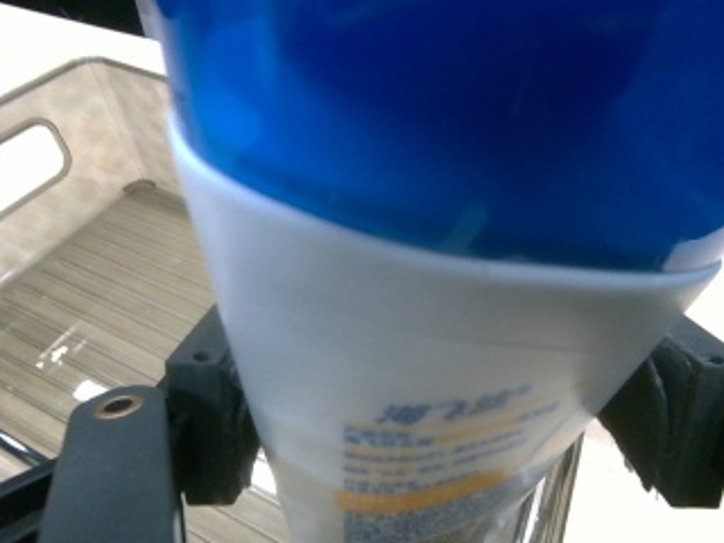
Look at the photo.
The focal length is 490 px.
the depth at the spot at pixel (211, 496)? 7.4 centimeters
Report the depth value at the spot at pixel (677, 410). 7.2 centimeters
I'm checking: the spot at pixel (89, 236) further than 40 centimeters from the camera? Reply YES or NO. NO
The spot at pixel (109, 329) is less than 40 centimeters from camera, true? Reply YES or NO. YES
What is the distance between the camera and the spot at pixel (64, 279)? 25.1 centimeters
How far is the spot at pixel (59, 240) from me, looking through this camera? 26.6 centimeters
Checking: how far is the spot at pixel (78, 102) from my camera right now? 24.8 centimeters
